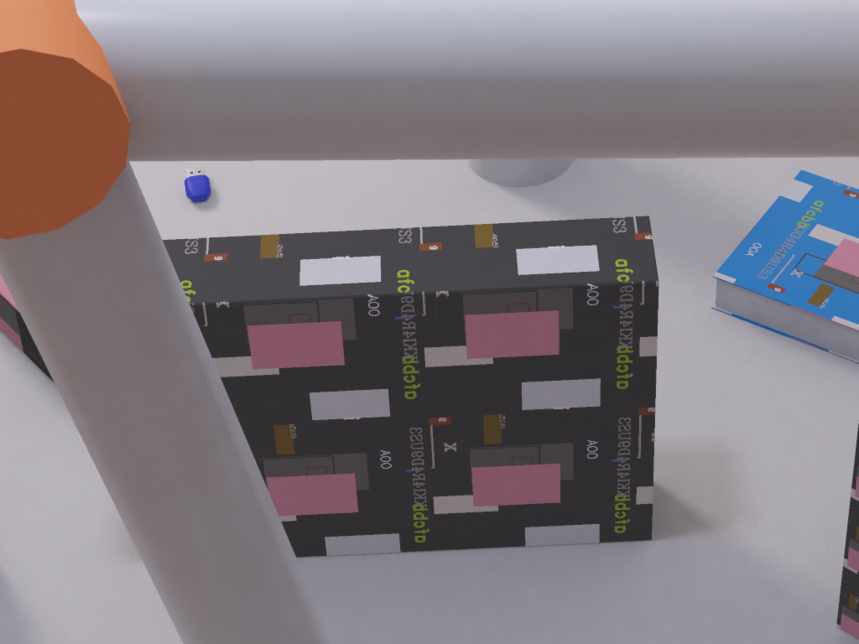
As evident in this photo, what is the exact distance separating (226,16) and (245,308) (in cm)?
42.4

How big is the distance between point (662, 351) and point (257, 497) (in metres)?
0.551

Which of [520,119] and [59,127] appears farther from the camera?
[520,119]

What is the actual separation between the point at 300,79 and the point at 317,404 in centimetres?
47.6

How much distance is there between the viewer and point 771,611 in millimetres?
1305

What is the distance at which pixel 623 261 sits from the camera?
1.229 m

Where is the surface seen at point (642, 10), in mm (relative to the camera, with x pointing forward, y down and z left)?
(851, -111, -76)

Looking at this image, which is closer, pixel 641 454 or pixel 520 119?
pixel 520 119

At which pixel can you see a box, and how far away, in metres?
(440, 379), 1.259 metres

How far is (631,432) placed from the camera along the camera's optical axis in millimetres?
1289

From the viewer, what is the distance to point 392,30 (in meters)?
0.821

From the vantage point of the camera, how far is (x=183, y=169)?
161.6 centimetres

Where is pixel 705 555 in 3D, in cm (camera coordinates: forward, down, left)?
(133.7, 13.1, -15.4)

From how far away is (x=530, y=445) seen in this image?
129.4 cm

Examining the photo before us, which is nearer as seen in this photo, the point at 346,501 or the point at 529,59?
the point at 529,59

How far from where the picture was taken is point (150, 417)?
2.933 ft

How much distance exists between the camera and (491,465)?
130.3 cm

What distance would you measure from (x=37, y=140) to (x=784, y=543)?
67.2 centimetres
